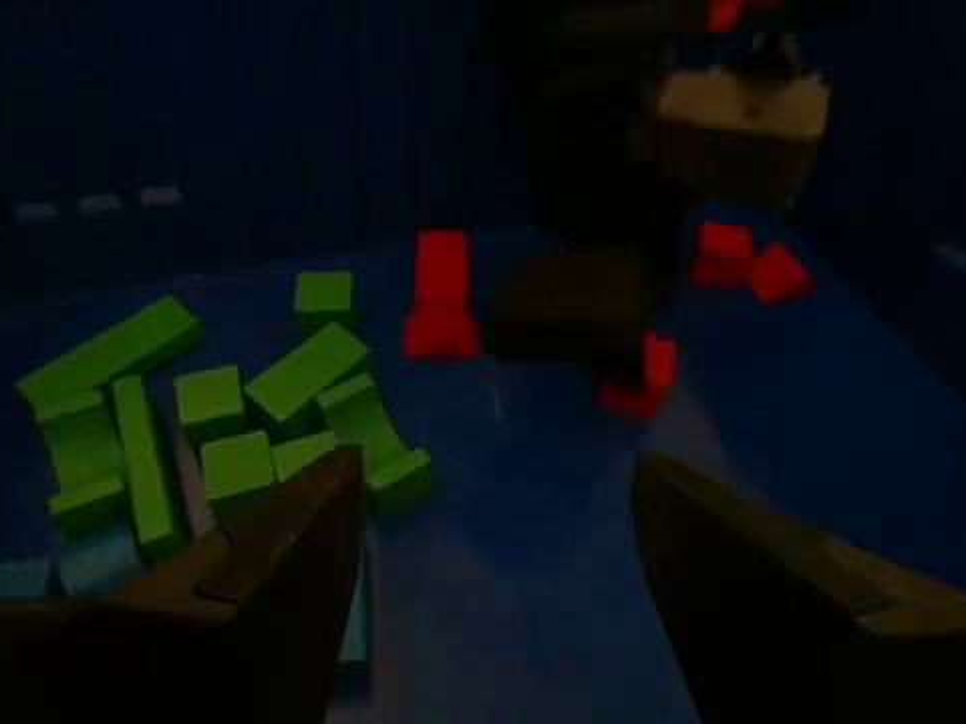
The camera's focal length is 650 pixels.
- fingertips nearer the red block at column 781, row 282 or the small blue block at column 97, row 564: the small blue block
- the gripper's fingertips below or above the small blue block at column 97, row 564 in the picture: above
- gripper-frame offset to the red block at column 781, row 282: right by 21.0 cm, down by 3.9 cm, forward by 29.8 cm
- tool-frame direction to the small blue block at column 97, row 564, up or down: down
